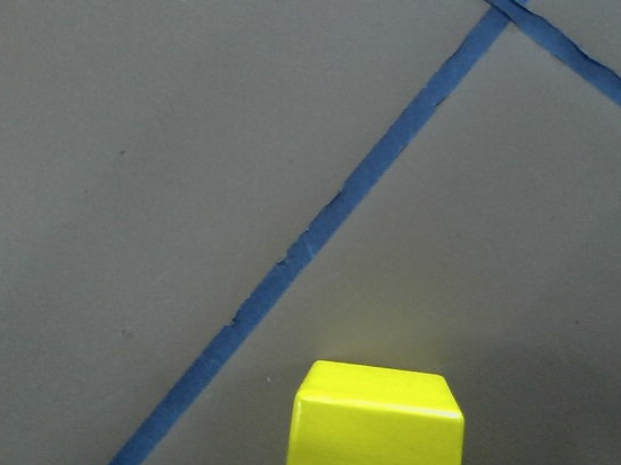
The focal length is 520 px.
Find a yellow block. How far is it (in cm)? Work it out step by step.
Position in the image: (364, 419)
Endpoints: (292, 418), (463, 418)
Size in pixels = 463 - 292 = 171 px
True size ≈ 5.0 cm
Distance from the camera = focal length * true size / size in pixels = 520 * 5.0 / 171 = 15.2 cm
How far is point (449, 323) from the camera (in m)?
0.199
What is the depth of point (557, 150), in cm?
20.2
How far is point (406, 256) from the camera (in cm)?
20.2
